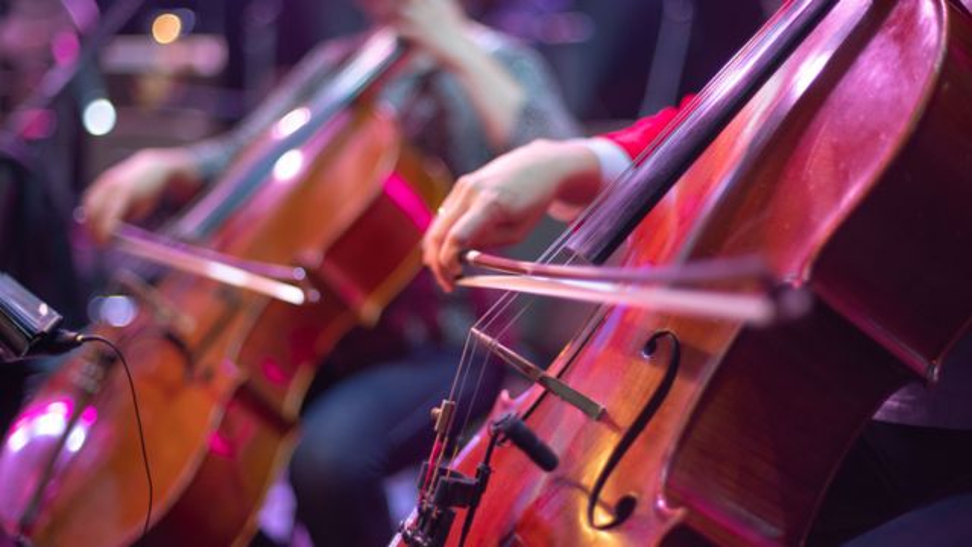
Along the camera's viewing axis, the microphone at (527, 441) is 99.9 centimetres out.
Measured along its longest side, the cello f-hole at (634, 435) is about 13.8 centimetres.
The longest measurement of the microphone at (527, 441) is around 4.9 centimetres.
